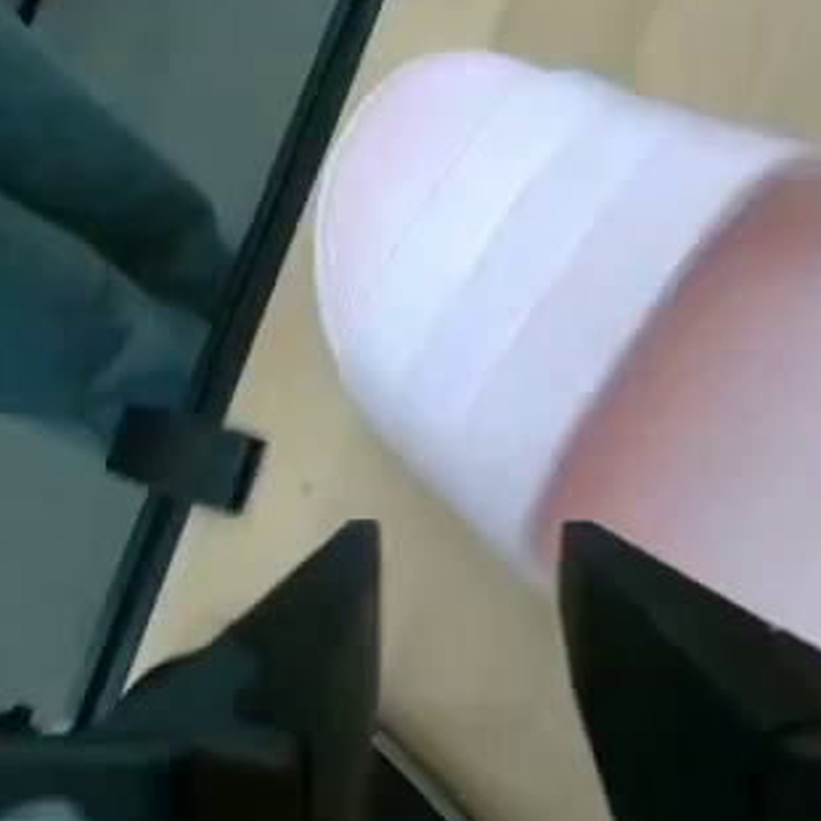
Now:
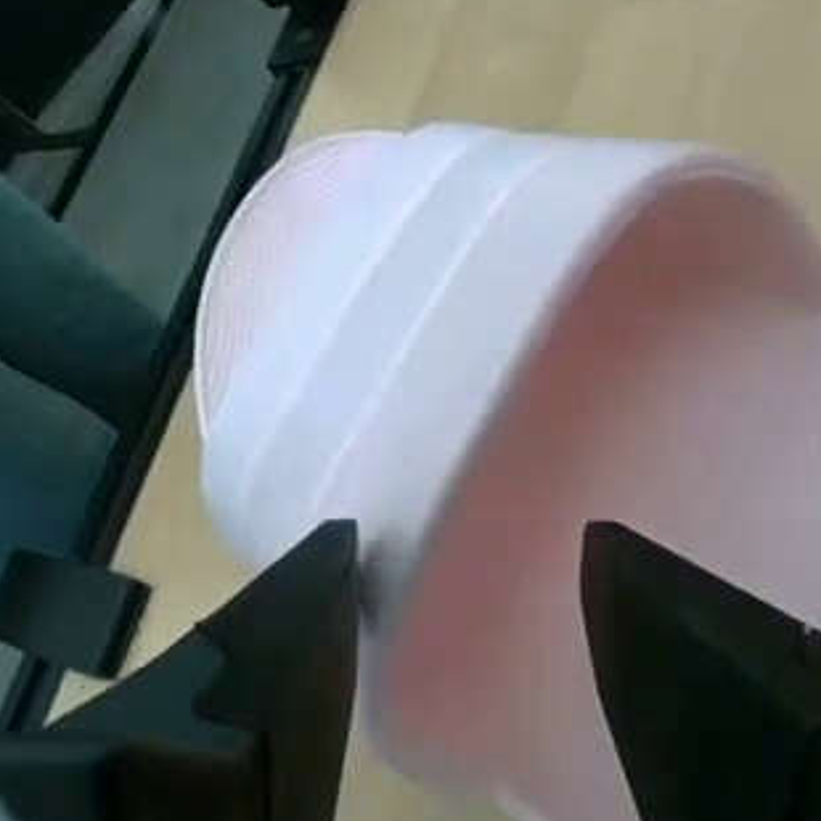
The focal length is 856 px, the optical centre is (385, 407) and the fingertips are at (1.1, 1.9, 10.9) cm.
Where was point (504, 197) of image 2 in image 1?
[631, 166]
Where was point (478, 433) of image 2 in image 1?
[597, 393]
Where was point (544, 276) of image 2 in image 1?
[667, 259]
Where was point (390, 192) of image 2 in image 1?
[517, 133]
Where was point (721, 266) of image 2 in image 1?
[792, 221]
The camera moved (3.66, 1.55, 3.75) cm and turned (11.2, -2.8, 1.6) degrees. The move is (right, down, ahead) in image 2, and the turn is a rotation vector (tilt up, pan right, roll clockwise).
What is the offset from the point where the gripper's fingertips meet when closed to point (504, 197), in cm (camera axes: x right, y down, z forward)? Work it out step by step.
In image 1: (631, 166)
Lens distortion: small
With the camera's turn undone = (631, 166) rotated by (-11.2, 2.8, -1.6) degrees = (663, 330)
Disparity in x = 663 - 504 = 159 px
Pixels from centre = 663 - 385 = 278 px
Depth = (focal length * move right - pixels from centre * move ahead) / disparity = (856 * 3.66 - 278 * 3.75) / 159 = (3132.96 - 1042.5) / 159 = 2090.46 / 159 = 13.1 cm
Right of the camera = (x - centre x) * depth / focal length = (504 - 385) * 13.1 / 856 = 1.8 cm
Down from the camera = (y - centre y) * depth / focal length = (197 - 407) * 13.1 / 856 = -3.2 cm
From the fingertips = (right, down, depth) - fingertips = (1.8, -3.2, 13.1) - (1.1, 1.9, 10.9) = (0.7, -5.1, 2.2) cm
Between the fingers? no
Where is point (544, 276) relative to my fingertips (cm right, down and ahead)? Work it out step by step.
In image 1: (667, 259)
Lens distortion: small
With the camera's turn undone = (667, 259) rotated by (-11.2, 2.8, -1.6) degrees = (708, 418)
Disparity in x = 708 - 544 = 164 px
Pixels from centre = 708 - 385 = 323 px
Depth = (focal length * move right - pixels from centre * move ahead) / disparity = (856 * 3.66 - 323 * 3.75) / 164 = (3132.96 - 1211.25) / 164 = 1921.71 / 164 = 11.7 cm
Right of the camera = (x - centre x) * depth / focal length = (544 - 385) * 11.7 / 856 = 2.2 cm
Down from the camera = (y - centre y) * depth / focal length = (276 - 407) * 11.7 / 856 = -1.8 cm
From the fingertips = (right, down, depth) - fingertips = (2.2, -1.8, 11.7) - (1.1, 1.9, 10.9) = (1.1, -3.7, 0.8) cm
Between the fingers? no
